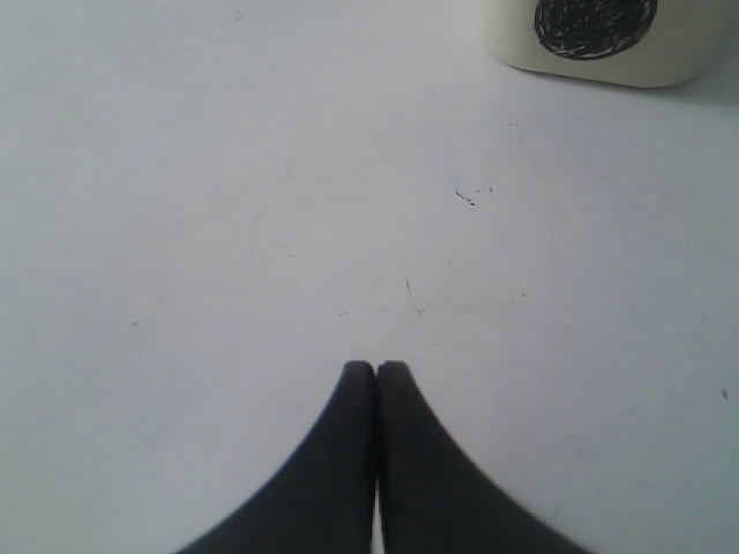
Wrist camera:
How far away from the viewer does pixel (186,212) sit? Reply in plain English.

Around 0.302 m.

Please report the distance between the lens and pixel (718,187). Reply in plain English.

About 0.322 m.

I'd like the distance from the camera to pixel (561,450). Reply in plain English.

I'd say 0.217 m.

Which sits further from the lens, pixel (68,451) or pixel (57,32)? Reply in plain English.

Pixel (57,32) is the more distant one.

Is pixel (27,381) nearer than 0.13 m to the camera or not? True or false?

False

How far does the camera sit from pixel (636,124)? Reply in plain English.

Around 0.362 m.

